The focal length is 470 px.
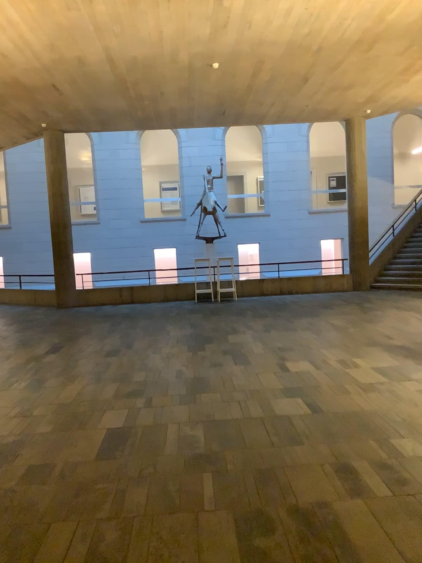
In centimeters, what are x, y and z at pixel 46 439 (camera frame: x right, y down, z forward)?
(-132, 133, 377)

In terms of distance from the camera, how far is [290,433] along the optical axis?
369 centimetres

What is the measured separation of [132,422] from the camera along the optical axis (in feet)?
13.3

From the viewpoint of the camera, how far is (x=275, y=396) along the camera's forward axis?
15.0 ft

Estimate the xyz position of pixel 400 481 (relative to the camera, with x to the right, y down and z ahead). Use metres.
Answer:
(1.18, 1.29, 2.91)

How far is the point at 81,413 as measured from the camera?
431cm

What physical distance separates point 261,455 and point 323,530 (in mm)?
904

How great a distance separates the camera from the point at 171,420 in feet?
13.4

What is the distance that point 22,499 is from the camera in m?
2.88

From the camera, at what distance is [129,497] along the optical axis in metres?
2.87

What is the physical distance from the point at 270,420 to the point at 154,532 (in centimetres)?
167

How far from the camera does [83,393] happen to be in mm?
4879

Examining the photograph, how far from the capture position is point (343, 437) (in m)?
3.57

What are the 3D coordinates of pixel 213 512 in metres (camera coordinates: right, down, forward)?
(0.02, 1.36, 2.67)
